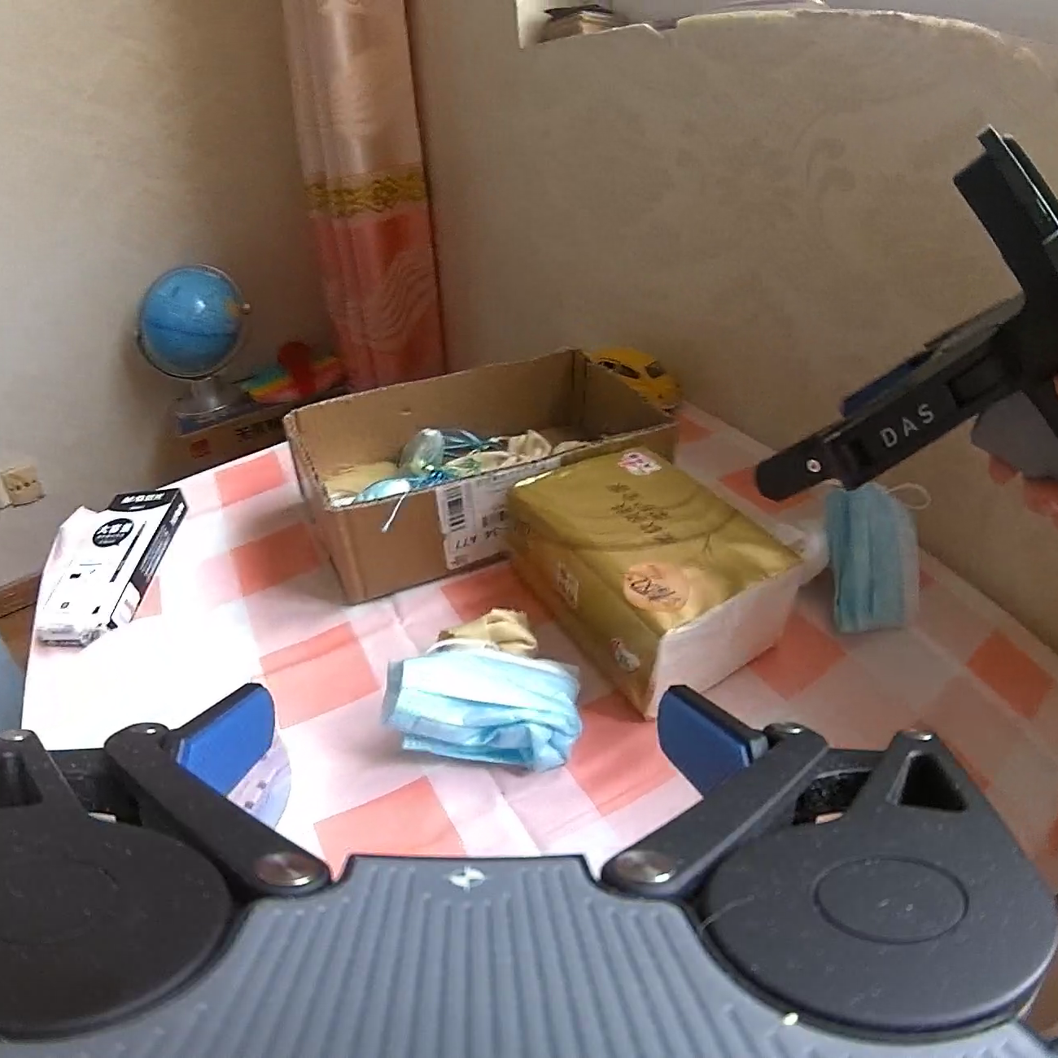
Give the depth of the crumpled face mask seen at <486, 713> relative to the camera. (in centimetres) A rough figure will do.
23 cm

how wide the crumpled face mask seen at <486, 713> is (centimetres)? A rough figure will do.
5 cm

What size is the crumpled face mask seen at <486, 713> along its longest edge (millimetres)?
80 mm

